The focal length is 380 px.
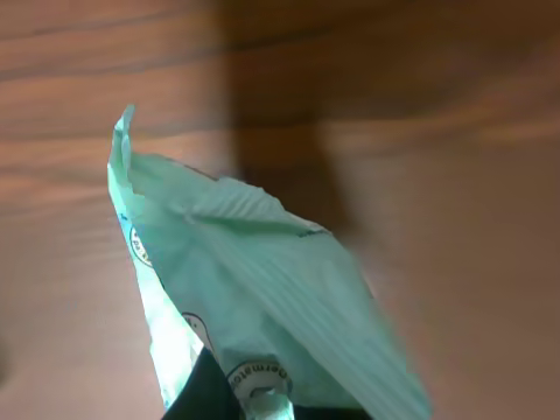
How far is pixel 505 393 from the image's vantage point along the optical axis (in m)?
0.19

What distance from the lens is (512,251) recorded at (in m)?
0.17

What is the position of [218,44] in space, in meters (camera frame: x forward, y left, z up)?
(0.138, 0.023, 0.061)

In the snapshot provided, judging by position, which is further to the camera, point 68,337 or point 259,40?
point 68,337

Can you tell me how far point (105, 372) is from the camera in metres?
0.19

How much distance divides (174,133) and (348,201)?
7.6 cm

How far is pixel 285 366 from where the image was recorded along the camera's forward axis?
0.07 metres

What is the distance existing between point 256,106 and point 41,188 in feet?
0.32

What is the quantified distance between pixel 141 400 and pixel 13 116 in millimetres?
151

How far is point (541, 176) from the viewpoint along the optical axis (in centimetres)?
15.6

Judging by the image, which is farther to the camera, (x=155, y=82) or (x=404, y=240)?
(x=404, y=240)

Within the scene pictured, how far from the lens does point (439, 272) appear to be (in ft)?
0.56

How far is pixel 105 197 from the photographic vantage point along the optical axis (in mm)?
157

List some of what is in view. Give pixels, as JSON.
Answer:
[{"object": "green packet", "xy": [257, 280]}]

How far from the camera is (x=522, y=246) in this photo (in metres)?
0.17

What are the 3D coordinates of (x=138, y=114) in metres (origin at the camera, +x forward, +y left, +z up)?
(0.146, 0.056, 0.038)

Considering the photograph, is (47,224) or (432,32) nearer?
(432,32)

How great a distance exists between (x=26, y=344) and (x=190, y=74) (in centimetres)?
15.8
